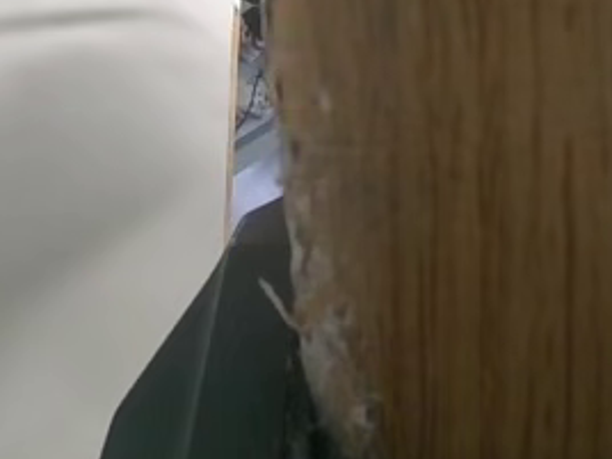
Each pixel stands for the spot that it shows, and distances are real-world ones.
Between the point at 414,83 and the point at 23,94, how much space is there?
23.6 cm

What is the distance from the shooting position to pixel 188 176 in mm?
333

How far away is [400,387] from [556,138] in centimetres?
1.9

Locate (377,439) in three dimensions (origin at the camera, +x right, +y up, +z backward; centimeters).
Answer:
(0.5, -1.4, -6.1)

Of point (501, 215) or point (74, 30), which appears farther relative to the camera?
point (74, 30)

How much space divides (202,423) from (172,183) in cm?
26.4

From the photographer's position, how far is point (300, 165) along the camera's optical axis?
5.8 cm

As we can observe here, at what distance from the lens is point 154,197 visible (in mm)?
308

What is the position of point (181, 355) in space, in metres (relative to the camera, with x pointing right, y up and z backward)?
(-0.009, -0.009, -0.068)

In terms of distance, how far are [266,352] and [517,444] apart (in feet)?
0.061

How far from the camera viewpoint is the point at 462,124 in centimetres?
5.5

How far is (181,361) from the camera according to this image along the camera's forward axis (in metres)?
0.068

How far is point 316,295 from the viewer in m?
0.060

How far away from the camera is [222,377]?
65 mm

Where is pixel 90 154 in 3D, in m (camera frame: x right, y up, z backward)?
(-0.068, 0.024, -0.287)

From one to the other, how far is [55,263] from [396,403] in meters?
0.203

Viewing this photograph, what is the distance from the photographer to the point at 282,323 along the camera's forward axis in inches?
2.70

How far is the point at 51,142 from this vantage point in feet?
0.890

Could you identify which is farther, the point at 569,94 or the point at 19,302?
the point at 19,302

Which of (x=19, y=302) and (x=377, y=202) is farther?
(x=19, y=302)
